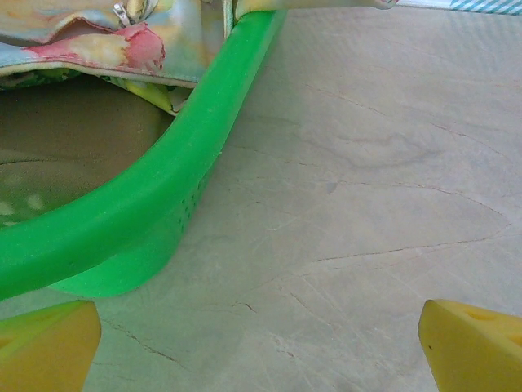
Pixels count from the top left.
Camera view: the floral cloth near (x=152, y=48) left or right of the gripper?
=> Left for the floral cloth near (x=152, y=48).
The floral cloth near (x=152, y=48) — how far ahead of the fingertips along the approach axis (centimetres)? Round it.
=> It's 7 cm.
